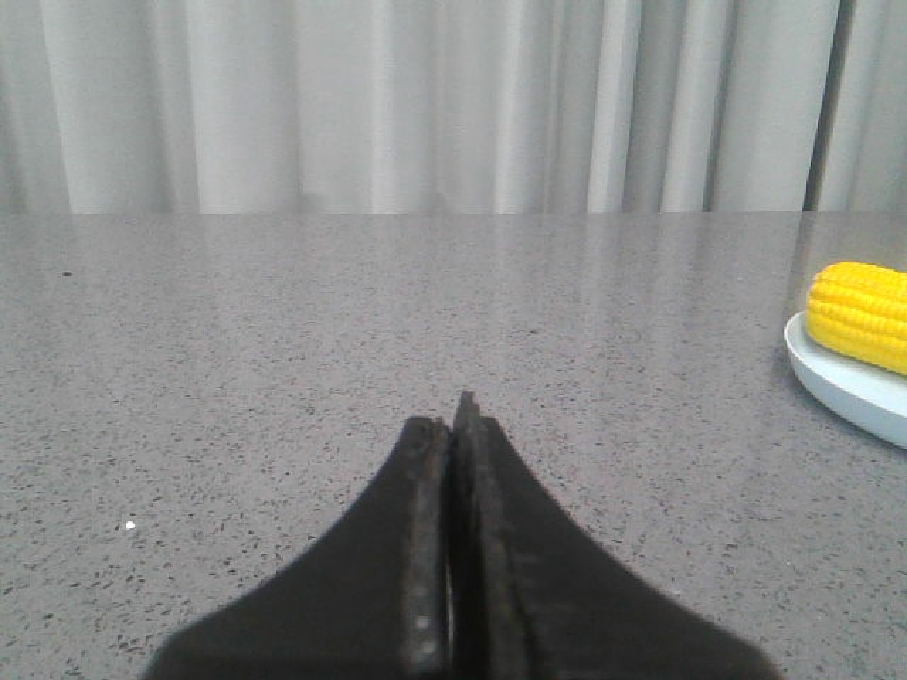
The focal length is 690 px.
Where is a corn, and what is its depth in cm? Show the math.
Position in the image: (858, 301)
Endpoints: (856, 262), (856, 357)
Apparent size = 357 - 262 = 95 px
Real size ≈ 5.2 cm
Distance = focal length × real size / apparent size = 690 × 5.2 / 95 = 37.8 cm
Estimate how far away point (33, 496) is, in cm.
27.0
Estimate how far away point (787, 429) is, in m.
0.325
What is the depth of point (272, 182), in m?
0.736
